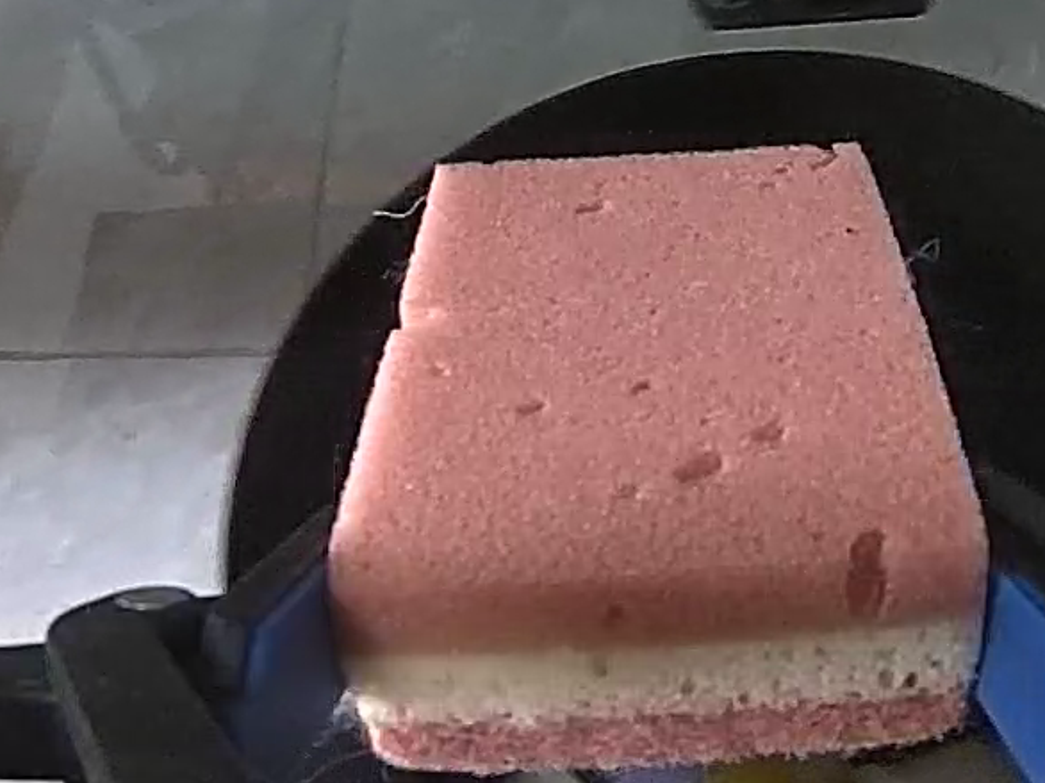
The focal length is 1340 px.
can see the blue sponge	false
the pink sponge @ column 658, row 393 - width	6.7 centimeters
